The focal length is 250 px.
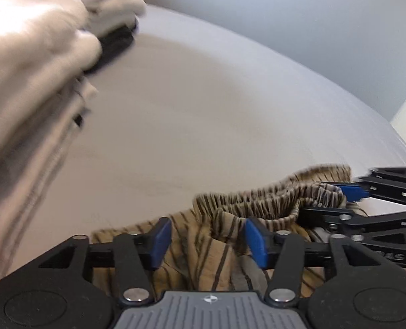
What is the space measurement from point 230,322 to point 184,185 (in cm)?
20.3

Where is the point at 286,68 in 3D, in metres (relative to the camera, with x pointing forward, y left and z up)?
(0.834, -0.307, 0.357)

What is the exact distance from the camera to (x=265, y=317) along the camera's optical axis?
0.169 ft

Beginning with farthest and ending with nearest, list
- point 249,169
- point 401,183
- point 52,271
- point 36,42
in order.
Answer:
point 249,169, point 401,183, point 36,42, point 52,271

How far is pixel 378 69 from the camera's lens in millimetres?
1690

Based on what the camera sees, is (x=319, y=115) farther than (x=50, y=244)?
Yes

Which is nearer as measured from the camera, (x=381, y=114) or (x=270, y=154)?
(x=270, y=154)

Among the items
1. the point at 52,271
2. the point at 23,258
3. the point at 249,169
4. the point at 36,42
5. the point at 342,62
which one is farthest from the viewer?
the point at 342,62

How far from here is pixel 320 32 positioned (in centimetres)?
160.2

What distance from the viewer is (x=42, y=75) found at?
14.0 cm

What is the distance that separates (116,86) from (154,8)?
2.661 ft

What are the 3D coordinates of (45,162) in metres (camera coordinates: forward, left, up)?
(0.186, 0.139, 0.001)

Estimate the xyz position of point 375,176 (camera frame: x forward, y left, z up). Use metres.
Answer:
(0.217, -0.184, -0.013)

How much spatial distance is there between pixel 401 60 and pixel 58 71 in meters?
2.597

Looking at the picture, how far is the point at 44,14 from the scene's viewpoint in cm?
11.7

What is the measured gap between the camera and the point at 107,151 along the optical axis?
24.6 centimetres

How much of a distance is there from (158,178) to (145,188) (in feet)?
0.063

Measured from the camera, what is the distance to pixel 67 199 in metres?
0.189

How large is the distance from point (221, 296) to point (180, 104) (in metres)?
0.330

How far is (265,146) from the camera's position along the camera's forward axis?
36.5 cm

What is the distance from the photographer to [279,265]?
0.074 metres

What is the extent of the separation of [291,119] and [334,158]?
0.398 feet

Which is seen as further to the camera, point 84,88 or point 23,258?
point 84,88
